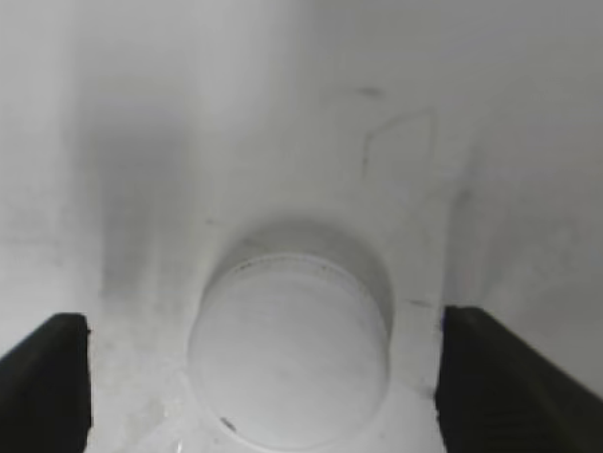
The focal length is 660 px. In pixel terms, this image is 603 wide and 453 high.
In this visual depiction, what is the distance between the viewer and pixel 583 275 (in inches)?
4.94

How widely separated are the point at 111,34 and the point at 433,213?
2.64 inches

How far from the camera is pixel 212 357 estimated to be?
0.13m

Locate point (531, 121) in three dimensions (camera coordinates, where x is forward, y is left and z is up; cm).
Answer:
(11.8, -4.0, 1.8)

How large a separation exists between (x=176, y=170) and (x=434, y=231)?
1.97 inches

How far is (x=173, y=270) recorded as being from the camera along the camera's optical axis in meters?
0.13

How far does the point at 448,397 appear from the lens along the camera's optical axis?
4.63 inches

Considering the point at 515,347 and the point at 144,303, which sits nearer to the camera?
the point at 515,347

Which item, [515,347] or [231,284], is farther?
[231,284]

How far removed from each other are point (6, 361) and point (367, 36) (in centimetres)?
7.8

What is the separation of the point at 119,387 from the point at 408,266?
6.6 cm

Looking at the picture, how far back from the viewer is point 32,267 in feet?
0.43

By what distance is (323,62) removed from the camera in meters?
0.12

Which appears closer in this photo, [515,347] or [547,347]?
[515,347]

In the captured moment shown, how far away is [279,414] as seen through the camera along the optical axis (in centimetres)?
13.8

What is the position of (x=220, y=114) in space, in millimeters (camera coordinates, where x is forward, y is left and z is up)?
(120, 15, 21)

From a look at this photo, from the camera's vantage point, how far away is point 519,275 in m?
0.13

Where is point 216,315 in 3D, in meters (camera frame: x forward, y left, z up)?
(0.131, 0.017, -0.018)

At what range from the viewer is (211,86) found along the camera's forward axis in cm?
11.9

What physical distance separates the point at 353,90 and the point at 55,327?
65mm
